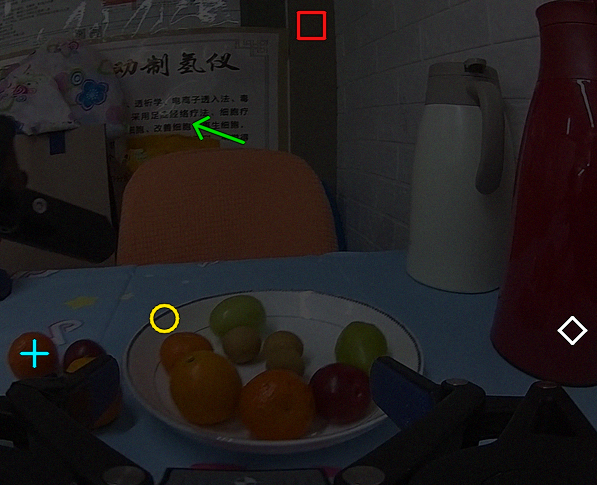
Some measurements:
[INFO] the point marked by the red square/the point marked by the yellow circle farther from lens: The point marked by the red square.
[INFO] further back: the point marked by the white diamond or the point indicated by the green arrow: The point indicated by the green arrow.
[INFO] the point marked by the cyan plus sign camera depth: 241 millimeters.
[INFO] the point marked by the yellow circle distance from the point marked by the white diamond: 315 millimeters.
